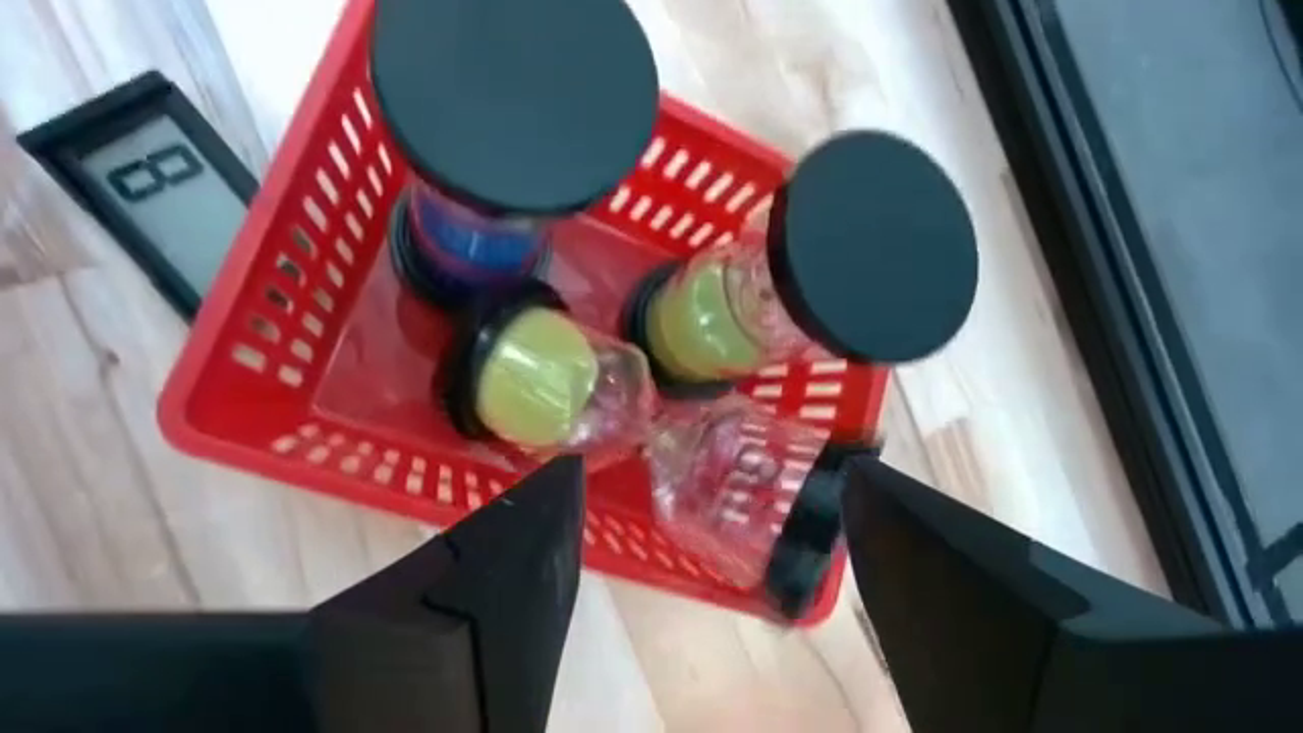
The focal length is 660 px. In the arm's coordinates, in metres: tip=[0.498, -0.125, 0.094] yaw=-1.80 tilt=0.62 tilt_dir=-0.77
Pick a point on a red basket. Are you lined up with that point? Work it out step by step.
Red basket: at (267, 349)
Spot straight below the gripper: (574, 478)
Offset right in the picture: about -0.078 m
Offset up in the picture: about 0.028 m
Picture right, in the arm's axes = (cos(yaw), sin(yaw)) = (cos(-1.80), sin(-1.80)) = (-0.227, -0.974)
Picture up, in the arm's axes = (-sin(yaw), cos(yaw)) = (0.974, -0.227)
Move = offset right * picture right + offset up * picture up = -0.078 * (-0.227, -0.974) + 0.028 * (0.974, -0.227) = (0.045, 0.070) m
Goal = tip + move = (0.498, -0.125) + (0.045, 0.070) = (0.543, -0.055) m
Distance to move = sqrt(0.045^2 + 0.070^2) = 0.083 m
Lined up (within 0.02 m)? 0.083 >= 0.02, so no
